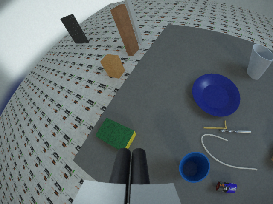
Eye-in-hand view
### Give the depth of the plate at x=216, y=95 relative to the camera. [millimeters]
About 370mm.

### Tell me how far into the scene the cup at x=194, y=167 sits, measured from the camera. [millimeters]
About 282mm.

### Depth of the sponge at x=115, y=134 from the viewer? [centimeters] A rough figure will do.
About 36cm.

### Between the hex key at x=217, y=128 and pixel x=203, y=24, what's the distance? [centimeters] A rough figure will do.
About 254cm.

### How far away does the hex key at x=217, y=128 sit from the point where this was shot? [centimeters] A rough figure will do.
About 32cm.

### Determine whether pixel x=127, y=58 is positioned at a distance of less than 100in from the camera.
Yes.

